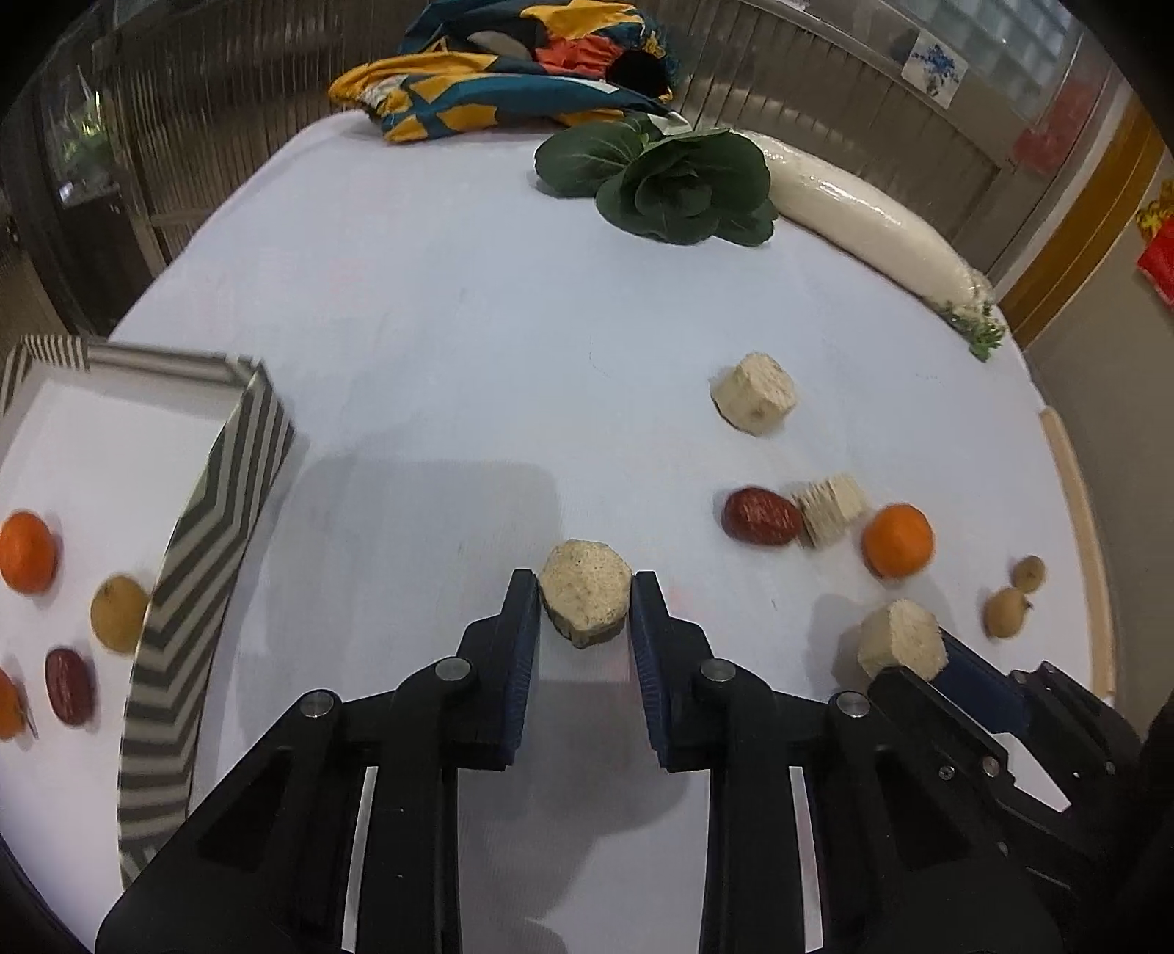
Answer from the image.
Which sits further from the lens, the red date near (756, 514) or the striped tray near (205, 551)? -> The red date.
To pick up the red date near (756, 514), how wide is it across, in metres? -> 0.019 m.
